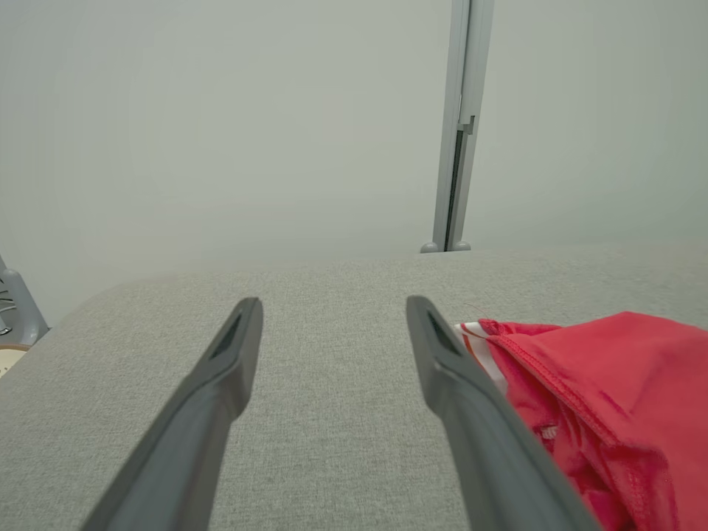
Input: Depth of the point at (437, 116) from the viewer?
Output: 28.5 inches.
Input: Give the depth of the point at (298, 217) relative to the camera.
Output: 30.9 inches.
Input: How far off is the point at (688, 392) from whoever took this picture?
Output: 7.8 inches.
